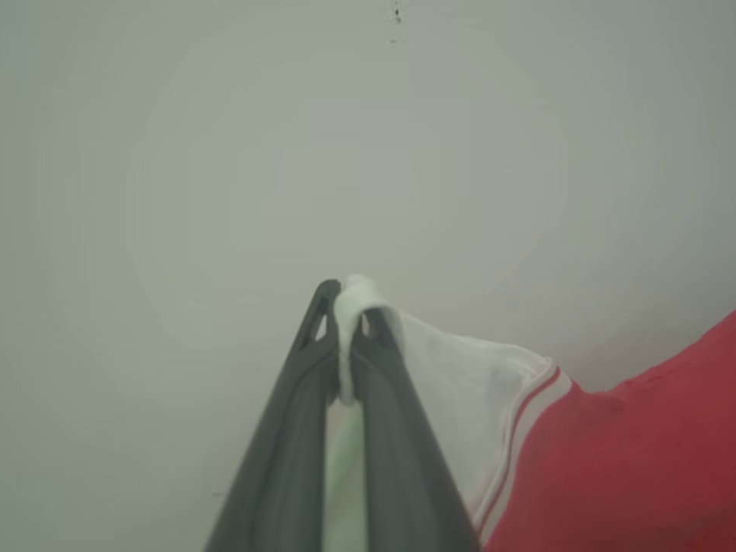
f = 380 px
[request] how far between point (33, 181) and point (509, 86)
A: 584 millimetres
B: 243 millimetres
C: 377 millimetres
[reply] C
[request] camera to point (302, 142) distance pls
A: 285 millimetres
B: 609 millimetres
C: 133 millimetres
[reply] A
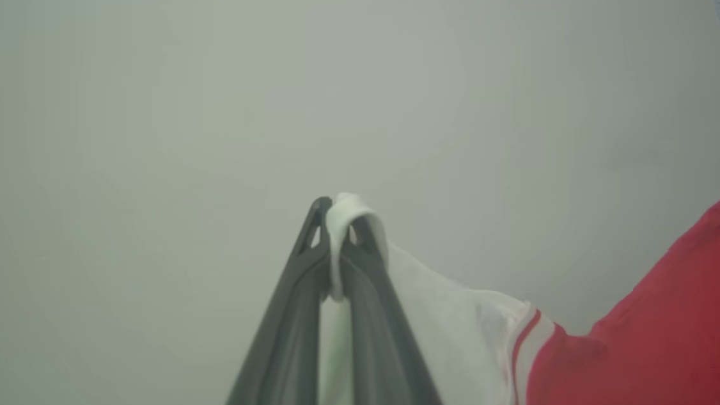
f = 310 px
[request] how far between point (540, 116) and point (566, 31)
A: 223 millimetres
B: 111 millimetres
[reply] B
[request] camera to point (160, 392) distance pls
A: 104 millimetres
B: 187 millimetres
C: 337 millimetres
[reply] C
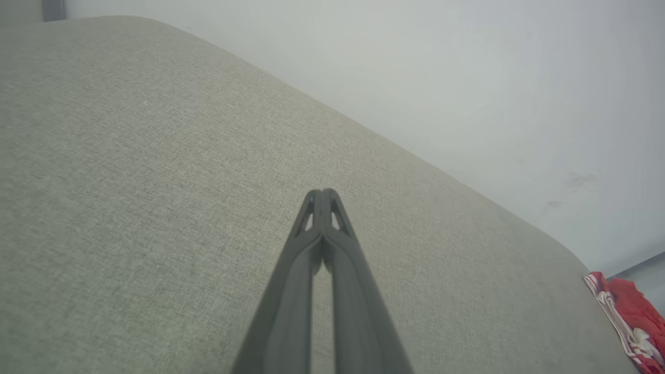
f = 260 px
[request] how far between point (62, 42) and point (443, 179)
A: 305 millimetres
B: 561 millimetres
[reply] B
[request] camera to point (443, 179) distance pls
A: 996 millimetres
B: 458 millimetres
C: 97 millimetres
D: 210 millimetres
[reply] B
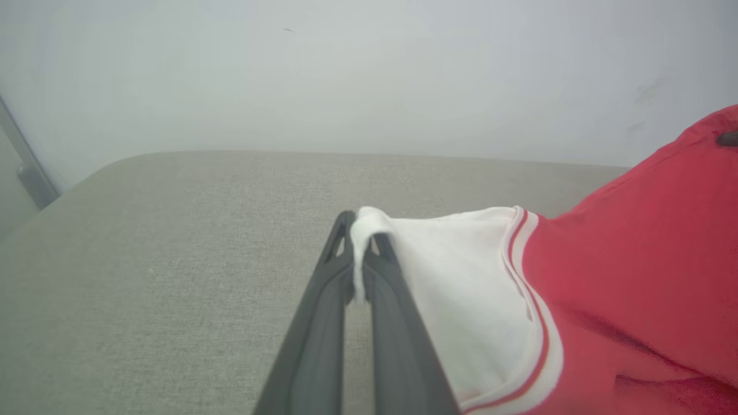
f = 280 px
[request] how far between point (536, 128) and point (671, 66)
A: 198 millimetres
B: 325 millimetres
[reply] B
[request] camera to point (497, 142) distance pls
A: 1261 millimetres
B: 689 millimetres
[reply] B
